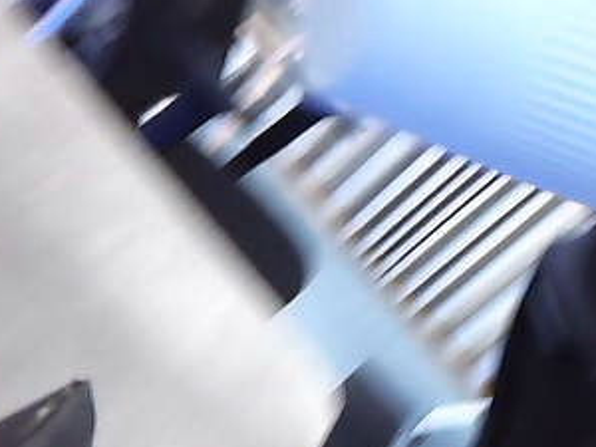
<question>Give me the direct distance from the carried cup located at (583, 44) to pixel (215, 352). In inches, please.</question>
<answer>26.0 in.</answer>
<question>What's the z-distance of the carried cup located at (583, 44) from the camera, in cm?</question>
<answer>19.9 cm.</answer>
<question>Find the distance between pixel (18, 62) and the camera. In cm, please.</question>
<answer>91.2 cm.</answer>
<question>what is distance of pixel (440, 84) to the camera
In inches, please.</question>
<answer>8.4 in.</answer>
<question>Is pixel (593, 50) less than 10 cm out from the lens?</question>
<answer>No.</answer>
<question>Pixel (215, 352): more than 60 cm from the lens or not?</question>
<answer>Yes.</answer>
